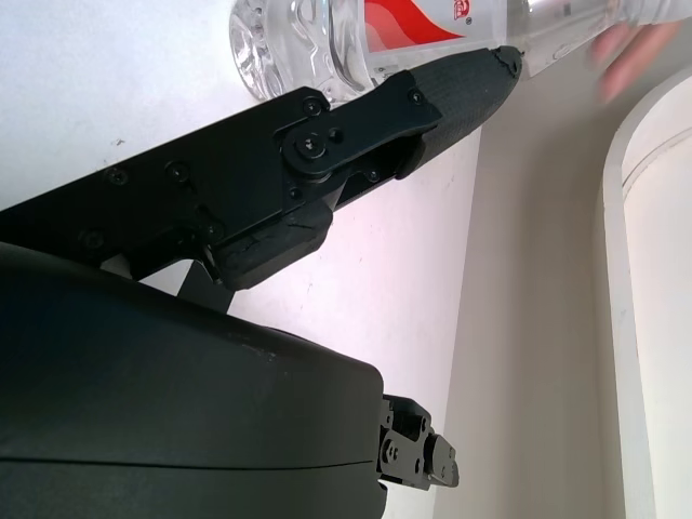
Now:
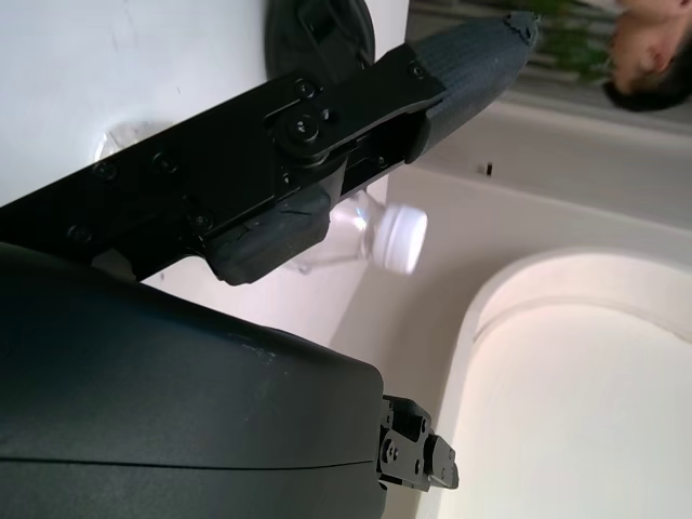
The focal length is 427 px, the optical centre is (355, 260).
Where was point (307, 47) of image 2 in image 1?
out of view
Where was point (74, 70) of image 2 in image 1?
out of view
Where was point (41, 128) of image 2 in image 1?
[166, 25]
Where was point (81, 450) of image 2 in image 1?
on the gripper
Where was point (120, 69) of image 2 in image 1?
out of view
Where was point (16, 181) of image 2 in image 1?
[165, 97]
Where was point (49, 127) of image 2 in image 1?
[172, 22]
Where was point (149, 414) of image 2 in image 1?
on the gripper
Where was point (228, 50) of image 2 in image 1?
out of view
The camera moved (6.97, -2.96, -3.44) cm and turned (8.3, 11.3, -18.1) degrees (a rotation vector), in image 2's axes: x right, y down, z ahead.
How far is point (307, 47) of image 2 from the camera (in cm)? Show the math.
In image 1: out of view, so can't triangulate
Depth ≈ 31.0 cm
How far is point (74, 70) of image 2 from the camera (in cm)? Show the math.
In image 1: out of view, so can't triangulate
Depth ≈ 19.9 cm
